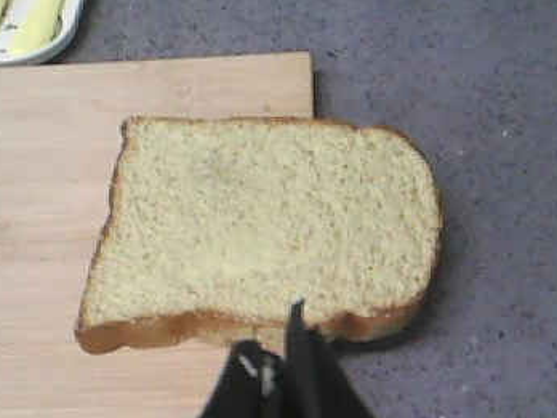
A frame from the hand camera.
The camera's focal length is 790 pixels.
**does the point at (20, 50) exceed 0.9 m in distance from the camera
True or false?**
false

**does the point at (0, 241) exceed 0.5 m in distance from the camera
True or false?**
false

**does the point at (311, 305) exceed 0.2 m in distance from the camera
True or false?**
true

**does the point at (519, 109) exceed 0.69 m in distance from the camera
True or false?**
false

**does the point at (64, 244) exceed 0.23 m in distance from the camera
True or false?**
true

